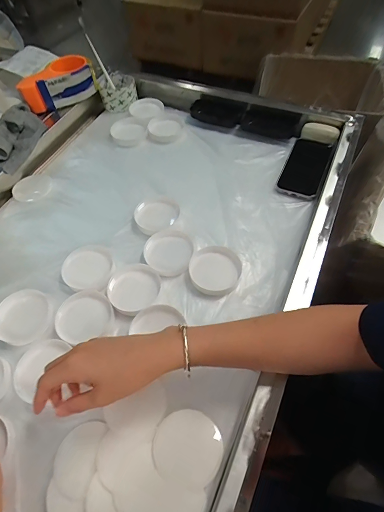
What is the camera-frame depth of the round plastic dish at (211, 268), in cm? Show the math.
Edge pixels: (188, 270), (241, 270)
Actual span parallel to the image plane ≈ 8.0 cm
Span in pixels = 241 − 188 = 53 px
Focal length ≈ 320 px
Depth = focal length × actual span / span in pixels = 320 × 8.0 / 53 = 48.3 cm
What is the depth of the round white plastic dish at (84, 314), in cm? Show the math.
Edge pixels: (54, 319), (114, 319)
Actual span parallel to the image plane ≈ 8.5 cm
Span in pixels = 114 − 54 = 60 px
Depth = focal length × actual span / span in pixels = 320 × 8.5 / 60 = 45.3 cm
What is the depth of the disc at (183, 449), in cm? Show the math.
Edge pixels: (187, 408), (187, 487)
Actual span parallel to the image plane ≈ 8.8 cm
Span in pixels = 487 − 408 = 79 px
Depth = focal length × actual span / span in pixels = 320 × 8.8 / 79 = 35.6 cm
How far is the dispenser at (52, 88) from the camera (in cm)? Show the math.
Edge pixels: (27, 104), (92, 65)
Actual span parallel to the image plane ≈ 16.4 cm
Span in pixels = √((92 − 27)² + (104 − 65)²) = 76 px
Depth = focal length × actual span / span in pixels = 320 × 16.4 / 76 = 69.1 cm
